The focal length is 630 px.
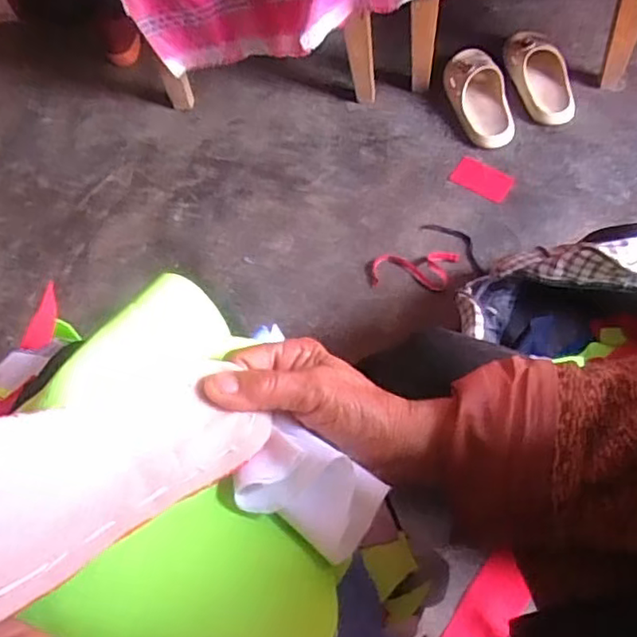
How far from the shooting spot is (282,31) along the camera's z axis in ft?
3.178

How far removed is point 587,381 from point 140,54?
1.100m

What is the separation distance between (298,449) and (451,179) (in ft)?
2.719

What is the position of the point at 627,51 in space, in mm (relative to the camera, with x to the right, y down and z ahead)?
(528, -455, 1012)

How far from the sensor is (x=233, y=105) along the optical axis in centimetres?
119.3

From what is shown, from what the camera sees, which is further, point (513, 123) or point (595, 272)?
point (513, 123)

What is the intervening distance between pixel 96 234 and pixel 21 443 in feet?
2.902

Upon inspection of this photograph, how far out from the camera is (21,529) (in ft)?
0.840

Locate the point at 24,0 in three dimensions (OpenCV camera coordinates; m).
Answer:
(-0.576, -0.636, 1.322)

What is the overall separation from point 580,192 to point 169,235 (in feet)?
2.262

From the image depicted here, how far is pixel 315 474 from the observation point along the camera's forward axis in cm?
31.3

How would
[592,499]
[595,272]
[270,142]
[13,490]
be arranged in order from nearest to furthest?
[13,490], [592,499], [595,272], [270,142]

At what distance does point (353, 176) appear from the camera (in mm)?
1076

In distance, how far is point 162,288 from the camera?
352mm

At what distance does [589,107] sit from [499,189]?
0.243m

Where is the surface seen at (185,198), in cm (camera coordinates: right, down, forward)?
(-22.0, -20.6, 110.8)

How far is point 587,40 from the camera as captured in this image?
3.811ft

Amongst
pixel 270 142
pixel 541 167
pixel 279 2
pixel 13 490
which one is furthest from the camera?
pixel 270 142

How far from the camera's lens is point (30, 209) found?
3.743 feet

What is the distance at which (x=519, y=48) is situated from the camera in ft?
3.605

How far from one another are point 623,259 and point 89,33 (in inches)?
46.74

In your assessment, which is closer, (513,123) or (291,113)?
(513,123)

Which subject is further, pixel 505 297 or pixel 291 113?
pixel 291 113
